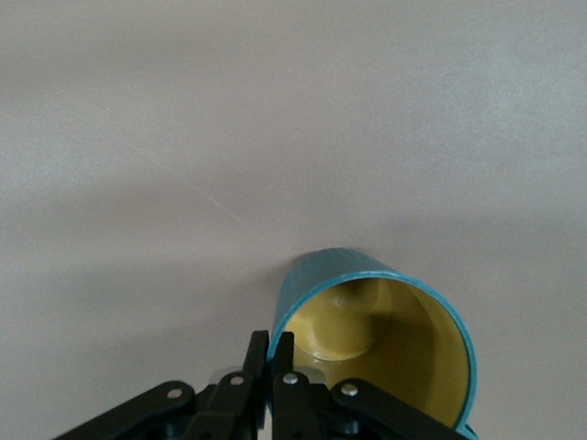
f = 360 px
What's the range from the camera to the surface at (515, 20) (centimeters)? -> 22.8 centimeters
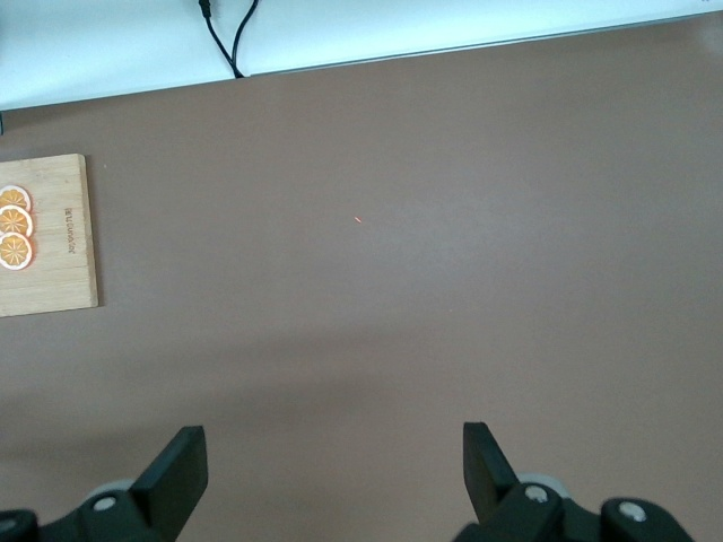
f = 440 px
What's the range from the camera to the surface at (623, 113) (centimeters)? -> 64.2 centimeters
